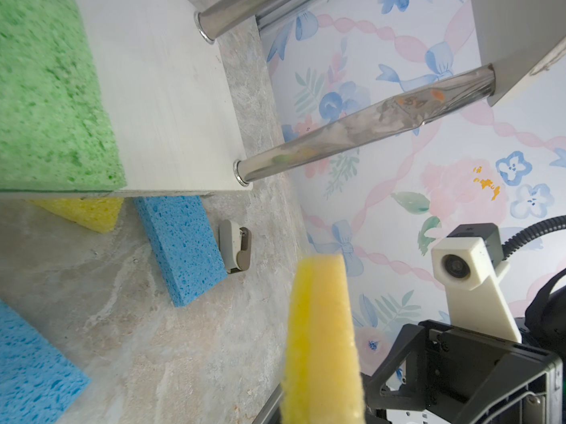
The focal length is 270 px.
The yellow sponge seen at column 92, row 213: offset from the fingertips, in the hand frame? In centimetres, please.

Looks like 17.5 cm to the left, 1.2 cm up and 13.6 cm forward.

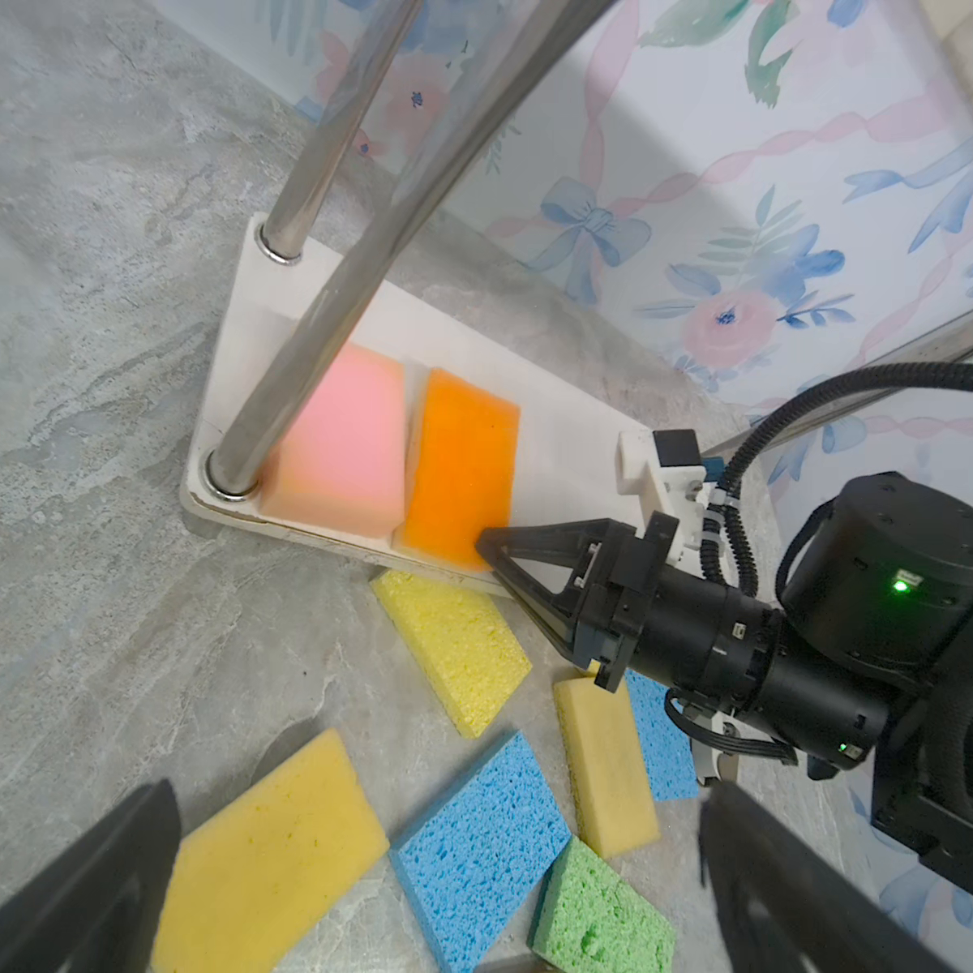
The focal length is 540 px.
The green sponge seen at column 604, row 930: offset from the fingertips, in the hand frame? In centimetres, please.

Looks like 11.1 cm to the right, 32.0 cm down and 14.0 cm forward.

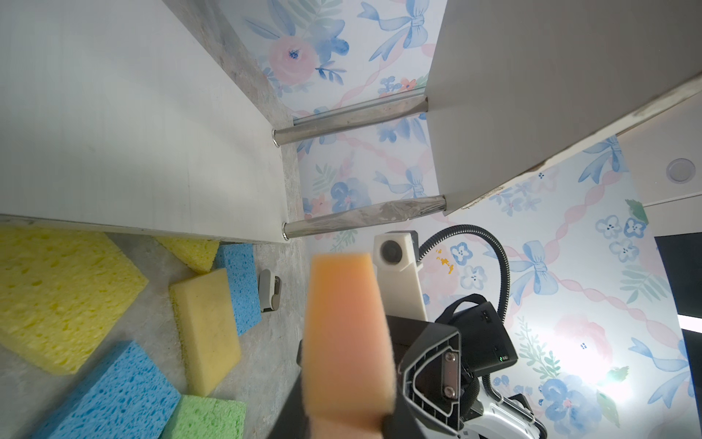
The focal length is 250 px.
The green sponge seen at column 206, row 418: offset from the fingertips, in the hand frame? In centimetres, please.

Looks like 14.5 cm to the left, 19.4 cm down and 7.9 cm forward.

